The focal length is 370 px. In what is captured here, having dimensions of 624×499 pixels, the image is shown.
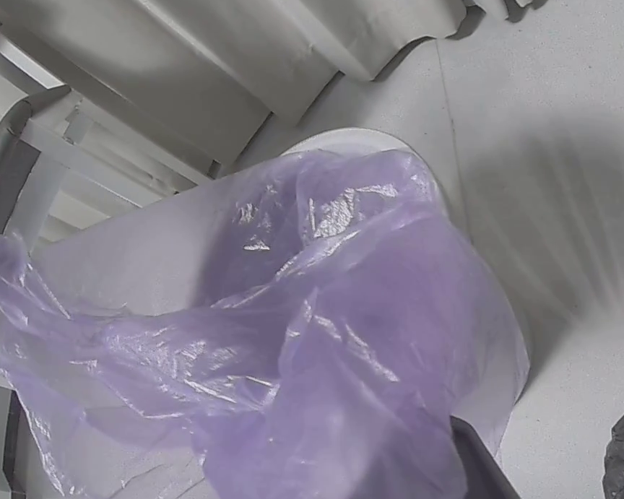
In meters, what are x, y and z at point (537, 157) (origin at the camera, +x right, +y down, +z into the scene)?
(0.261, -0.109, 0.376)

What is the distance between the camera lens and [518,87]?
0.431m

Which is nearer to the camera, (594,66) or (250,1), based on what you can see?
(594,66)

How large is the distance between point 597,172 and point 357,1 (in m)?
0.483

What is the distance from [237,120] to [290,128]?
148mm

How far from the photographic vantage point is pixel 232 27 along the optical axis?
2.112 ft

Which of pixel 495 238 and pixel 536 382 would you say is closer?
pixel 536 382

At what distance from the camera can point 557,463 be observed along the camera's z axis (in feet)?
0.841

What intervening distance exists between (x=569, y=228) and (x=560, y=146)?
0.108 m

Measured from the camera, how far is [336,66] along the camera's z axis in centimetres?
72.5

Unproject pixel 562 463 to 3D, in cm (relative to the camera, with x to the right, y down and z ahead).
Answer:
(20.6, 19.6, 25.2)

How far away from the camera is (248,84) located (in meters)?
0.710

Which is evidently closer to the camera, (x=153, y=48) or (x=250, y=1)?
(x=250, y=1)

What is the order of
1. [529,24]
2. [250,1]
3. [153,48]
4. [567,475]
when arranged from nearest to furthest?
[567,475], [529,24], [250,1], [153,48]

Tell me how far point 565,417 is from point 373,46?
25.20 inches

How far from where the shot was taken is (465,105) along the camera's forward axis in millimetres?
491

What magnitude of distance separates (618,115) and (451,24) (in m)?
0.332

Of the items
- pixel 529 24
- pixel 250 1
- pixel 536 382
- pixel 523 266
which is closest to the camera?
pixel 536 382

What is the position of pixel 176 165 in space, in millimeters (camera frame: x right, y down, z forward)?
(-314, -185, 854)

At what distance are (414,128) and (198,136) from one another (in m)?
0.538

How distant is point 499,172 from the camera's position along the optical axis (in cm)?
40.9

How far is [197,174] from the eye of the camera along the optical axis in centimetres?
88.7

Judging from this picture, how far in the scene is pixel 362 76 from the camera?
25.98 inches
